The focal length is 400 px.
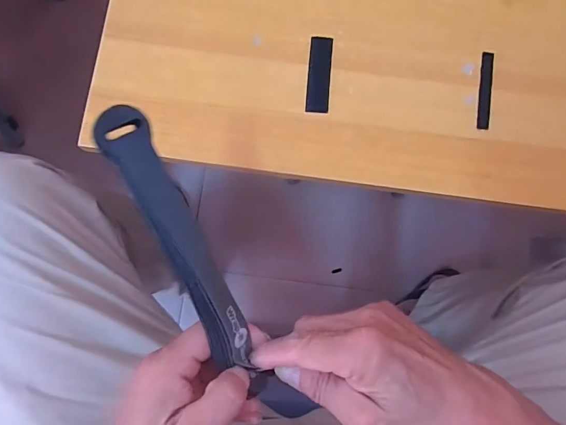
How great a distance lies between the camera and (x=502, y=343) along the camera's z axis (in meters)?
0.408

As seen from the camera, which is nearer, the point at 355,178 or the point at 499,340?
the point at 355,178

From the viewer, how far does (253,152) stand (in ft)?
1.056

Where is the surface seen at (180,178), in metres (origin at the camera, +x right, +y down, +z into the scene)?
(-0.205, -0.067, 0.790)

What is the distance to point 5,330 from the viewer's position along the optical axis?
29.7 centimetres

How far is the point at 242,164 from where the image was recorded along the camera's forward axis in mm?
319

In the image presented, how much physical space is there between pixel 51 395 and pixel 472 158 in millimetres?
384

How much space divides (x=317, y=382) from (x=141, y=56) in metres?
0.288

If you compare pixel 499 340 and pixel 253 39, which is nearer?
pixel 253 39

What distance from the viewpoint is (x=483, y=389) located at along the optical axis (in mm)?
241

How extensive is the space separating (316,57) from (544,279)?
0.338 meters

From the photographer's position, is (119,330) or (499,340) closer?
(119,330)

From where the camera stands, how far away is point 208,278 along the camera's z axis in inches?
9.46

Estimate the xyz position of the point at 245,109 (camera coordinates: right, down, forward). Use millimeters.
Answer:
(-31, -86, 331)

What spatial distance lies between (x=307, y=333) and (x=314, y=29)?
0.837ft

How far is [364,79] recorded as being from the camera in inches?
13.40

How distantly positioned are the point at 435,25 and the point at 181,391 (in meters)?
0.353

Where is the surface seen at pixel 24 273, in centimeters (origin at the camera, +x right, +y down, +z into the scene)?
(-19.7, 4.6, 30.1)

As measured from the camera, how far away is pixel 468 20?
354 millimetres

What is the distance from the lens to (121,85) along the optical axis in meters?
0.320

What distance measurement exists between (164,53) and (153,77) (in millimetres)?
26
